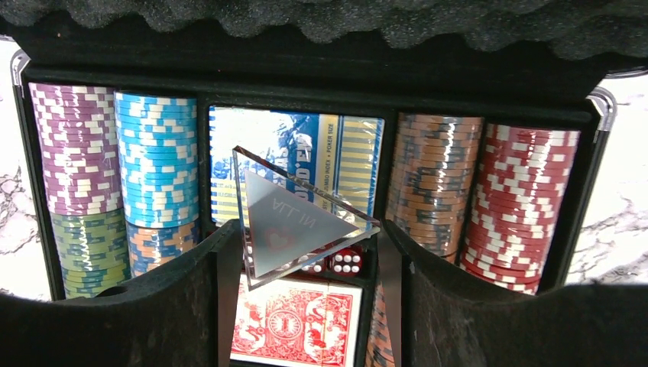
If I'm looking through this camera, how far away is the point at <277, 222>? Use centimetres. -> about 14.2cm
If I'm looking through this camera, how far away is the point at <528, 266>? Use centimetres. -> about 15.8cm
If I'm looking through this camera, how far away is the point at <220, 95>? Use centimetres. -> about 16.8cm
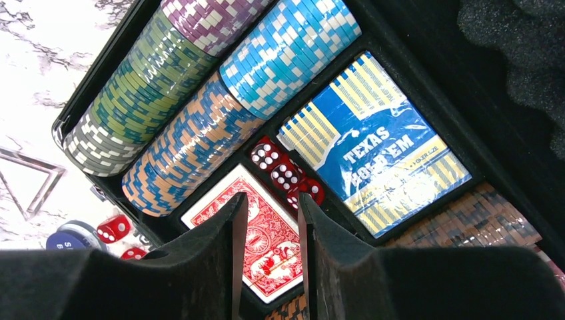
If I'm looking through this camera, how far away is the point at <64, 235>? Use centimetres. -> about 25.5cm
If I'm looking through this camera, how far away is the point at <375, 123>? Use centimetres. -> about 15.7cm
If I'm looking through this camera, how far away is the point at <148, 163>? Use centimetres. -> about 17.2cm
